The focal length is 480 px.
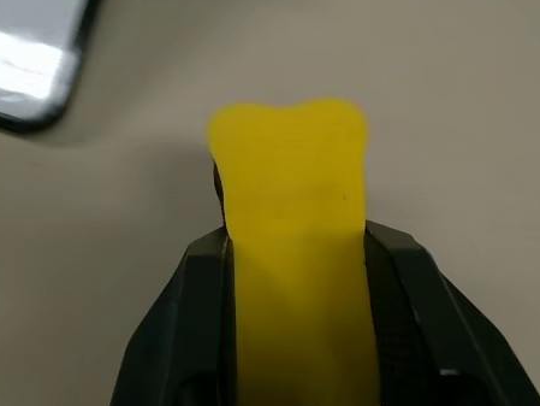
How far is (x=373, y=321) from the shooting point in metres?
0.085

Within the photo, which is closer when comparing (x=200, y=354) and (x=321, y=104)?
(x=200, y=354)

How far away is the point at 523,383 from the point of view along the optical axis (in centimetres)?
6.3

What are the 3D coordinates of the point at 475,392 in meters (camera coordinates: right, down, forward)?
(0.026, 0.024, 0.062)

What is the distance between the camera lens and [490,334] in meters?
0.067

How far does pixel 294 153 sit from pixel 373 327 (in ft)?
0.119

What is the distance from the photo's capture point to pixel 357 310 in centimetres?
8.6

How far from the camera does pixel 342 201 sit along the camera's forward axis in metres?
0.093

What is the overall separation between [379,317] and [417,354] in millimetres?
16

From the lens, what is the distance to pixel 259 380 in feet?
0.272

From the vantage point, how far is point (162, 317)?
0.224 ft

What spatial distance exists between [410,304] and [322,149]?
0.039m

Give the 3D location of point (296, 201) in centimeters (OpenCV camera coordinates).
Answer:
(0.5, 0.0, 9.2)

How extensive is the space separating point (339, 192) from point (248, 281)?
2.5 cm

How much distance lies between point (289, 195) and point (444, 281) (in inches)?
1.30

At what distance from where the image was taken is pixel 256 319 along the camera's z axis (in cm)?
8.5

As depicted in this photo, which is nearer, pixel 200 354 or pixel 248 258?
pixel 200 354

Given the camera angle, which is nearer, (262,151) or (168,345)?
(168,345)

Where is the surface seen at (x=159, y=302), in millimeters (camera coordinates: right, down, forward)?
(-17, 15, 71)

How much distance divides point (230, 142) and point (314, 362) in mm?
45

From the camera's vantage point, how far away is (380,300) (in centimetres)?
8.1
